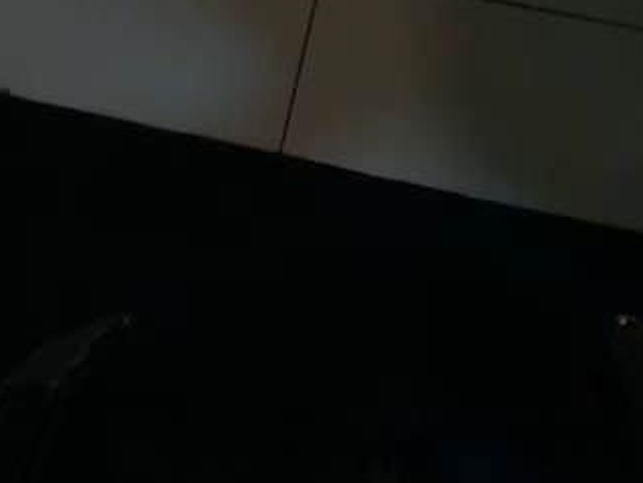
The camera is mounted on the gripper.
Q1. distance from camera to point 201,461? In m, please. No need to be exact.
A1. 0.60

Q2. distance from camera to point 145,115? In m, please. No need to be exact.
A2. 0.66

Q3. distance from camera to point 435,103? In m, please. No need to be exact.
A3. 0.66

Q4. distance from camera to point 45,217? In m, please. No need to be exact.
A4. 0.64

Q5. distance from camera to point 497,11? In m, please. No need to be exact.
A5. 0.67

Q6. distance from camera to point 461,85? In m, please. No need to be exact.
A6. 0.66

